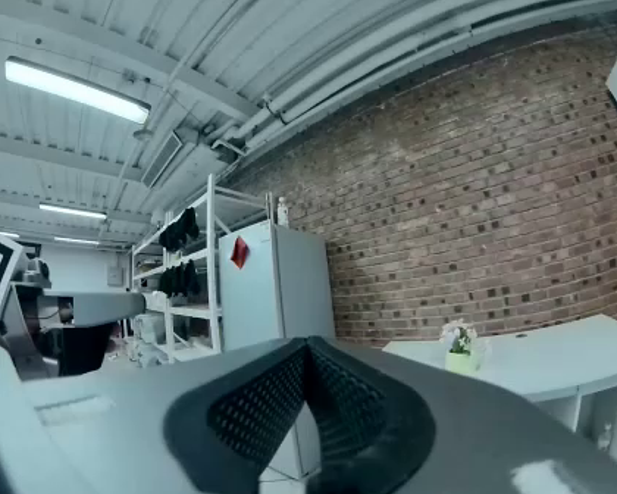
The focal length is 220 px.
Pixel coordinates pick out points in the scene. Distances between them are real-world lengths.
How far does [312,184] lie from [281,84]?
0.979 m

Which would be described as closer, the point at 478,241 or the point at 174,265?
the point at 478,241

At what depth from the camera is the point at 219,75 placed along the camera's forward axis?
145.9 centimetres

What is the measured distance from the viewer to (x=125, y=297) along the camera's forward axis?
180mm

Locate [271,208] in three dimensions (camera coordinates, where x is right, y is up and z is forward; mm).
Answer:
(-330, 340, 1904)

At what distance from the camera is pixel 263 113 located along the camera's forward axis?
152.8 centimetres

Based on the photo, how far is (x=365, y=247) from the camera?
4.631ft

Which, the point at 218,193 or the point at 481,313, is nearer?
the point at 481,313

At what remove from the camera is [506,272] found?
2.971 ft

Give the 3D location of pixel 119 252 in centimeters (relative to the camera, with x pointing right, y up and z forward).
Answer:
(-548.4, -25.0, 530.0)

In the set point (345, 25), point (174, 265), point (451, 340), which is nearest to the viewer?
point (451, 340)

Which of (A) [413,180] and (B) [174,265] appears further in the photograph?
(B) [174,265]

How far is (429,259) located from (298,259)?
74.1 centimetres

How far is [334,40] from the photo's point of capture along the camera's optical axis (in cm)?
125.8

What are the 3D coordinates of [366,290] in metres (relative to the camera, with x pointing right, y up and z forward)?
(0.369, -0.279, 1.386)

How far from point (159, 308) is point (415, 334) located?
227.5cm

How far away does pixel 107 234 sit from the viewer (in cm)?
461.9

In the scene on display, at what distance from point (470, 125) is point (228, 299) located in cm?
177.5

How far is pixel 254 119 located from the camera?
158.4 cm

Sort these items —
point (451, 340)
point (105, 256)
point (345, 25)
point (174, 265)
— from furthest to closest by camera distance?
point (105, 256)
point (174, 265)
point (345, 25)
point (451, 340)

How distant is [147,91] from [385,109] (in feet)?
6.646

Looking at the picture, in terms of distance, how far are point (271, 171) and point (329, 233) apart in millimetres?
941

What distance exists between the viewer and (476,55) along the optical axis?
92.2 centimetres
